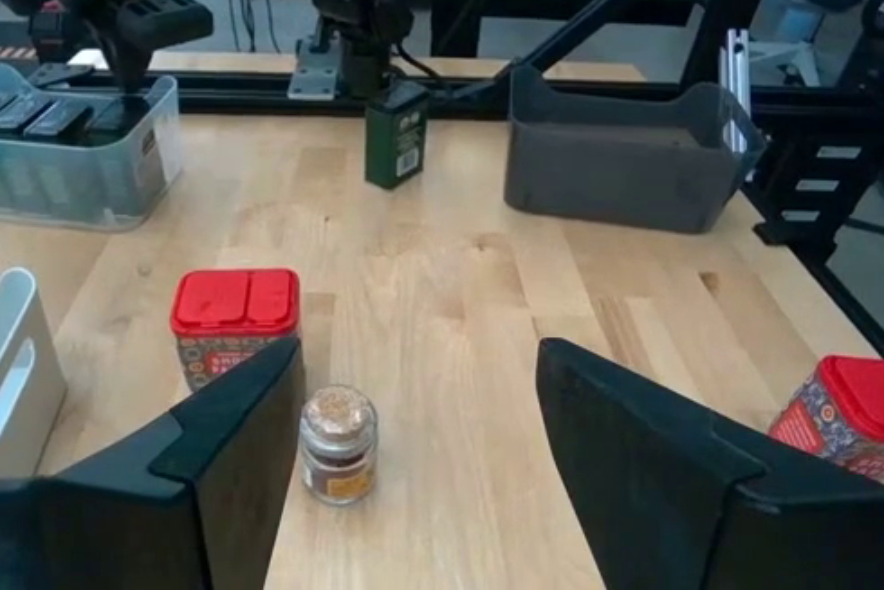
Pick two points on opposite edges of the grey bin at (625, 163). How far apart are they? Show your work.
Real size ≈ 19.0 cm
Opposite edges: (509, 141), (755, 163)
Apparent size = √((755 - 509)² + (163 - 141)²) = 247 px
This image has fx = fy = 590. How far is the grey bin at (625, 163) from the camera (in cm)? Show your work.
Distance from the camera = focal length × real size / apparent size = 590 × 19.0 / 247 = 45.4 cm
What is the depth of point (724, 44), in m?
0.584
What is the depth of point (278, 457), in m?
0.087
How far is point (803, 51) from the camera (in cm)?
242.6
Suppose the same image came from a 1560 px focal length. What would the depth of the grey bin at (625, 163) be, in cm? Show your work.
Distance from the camera = focal length × real size / apparent size = 1560 × 19.0 / 247 = 120.0 cm
